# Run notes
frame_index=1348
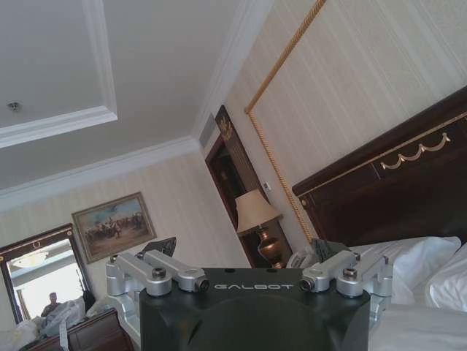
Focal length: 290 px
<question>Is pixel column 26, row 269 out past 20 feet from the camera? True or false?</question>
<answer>False</answer>
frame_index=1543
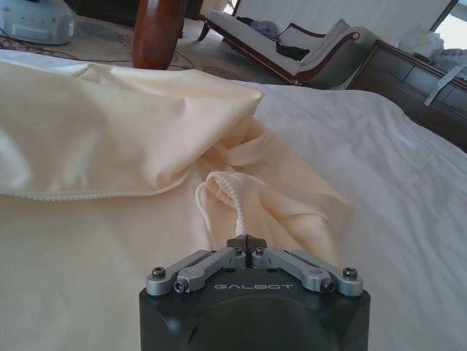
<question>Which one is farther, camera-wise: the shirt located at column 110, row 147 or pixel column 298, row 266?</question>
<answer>The shirt located at column 110, row 147</answer>
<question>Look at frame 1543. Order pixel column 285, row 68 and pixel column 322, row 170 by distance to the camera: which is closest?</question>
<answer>Pixel column 322, row 170</answer>
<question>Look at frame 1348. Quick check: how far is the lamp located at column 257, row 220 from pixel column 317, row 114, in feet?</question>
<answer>Approx. 3.3 feet</answer>
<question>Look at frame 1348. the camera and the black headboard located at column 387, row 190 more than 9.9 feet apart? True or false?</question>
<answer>False</answer>
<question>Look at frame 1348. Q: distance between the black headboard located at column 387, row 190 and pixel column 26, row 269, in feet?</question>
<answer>Approx. 11.3 feet</answer>
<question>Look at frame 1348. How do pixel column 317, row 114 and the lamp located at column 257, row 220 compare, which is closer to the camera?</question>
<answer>Pixel column 317, row 114</answer>
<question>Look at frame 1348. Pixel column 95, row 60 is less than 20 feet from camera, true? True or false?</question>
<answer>True</answer>
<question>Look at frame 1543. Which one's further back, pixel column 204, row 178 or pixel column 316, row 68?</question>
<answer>Pixel column 316, row 68</answer>
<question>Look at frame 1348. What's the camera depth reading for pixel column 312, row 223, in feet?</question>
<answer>Approx. 7.0 feet</answer>
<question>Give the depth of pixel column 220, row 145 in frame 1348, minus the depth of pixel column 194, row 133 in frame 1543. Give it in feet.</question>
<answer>10.0 feet</answer>
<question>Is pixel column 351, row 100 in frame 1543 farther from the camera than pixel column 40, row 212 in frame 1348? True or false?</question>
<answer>False</answer>
